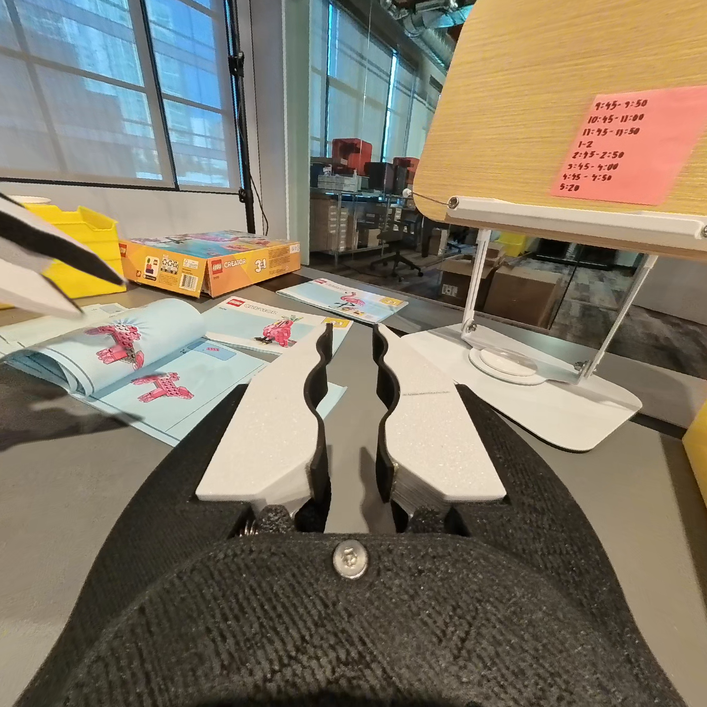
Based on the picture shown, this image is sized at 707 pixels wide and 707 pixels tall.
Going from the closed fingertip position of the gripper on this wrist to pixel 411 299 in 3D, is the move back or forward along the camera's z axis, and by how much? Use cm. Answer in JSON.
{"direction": "forward", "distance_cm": 39.8}

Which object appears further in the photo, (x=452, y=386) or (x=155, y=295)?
(x=155, y=295)

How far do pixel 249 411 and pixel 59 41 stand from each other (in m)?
3.423

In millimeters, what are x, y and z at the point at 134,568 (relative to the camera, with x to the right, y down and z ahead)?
(-39, 38, 52)

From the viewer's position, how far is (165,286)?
46.1 centimetres

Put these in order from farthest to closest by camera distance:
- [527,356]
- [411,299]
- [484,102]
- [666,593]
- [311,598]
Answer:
[411,299]
[527,356]
[484,102]
[666,593]
[311,598]

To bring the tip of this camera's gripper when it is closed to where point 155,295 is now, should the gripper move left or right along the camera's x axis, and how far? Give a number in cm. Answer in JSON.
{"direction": "left", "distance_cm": 30.6}

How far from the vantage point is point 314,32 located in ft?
10.842

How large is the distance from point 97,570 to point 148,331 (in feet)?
0.933

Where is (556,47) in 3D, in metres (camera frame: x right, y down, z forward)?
(0.180, -0.270, 0.262)

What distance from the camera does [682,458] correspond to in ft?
0.799

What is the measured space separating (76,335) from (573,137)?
45.4 centimetres

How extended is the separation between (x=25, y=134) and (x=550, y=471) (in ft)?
10.826

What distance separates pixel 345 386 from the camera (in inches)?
11.39

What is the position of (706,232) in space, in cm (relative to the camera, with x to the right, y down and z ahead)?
(22.9, -7.9, 19.2)

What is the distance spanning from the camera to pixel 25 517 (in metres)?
0.160

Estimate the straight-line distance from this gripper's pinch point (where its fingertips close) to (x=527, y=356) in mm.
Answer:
304

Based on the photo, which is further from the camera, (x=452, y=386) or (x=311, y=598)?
(x=452, y=386)

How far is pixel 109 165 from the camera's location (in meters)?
2.365

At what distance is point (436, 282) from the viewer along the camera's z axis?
11.675 ft

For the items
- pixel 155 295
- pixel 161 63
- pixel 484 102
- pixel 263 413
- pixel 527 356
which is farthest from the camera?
pixel 161 63

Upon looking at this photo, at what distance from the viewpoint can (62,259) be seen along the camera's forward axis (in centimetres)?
19.3

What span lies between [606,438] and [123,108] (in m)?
3.524

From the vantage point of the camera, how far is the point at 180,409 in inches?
9.50

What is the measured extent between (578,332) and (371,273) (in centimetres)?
220.2

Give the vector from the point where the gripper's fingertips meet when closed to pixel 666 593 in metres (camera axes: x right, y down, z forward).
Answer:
(0.162, 0.138, 0.000)

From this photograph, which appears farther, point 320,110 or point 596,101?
point 320,110
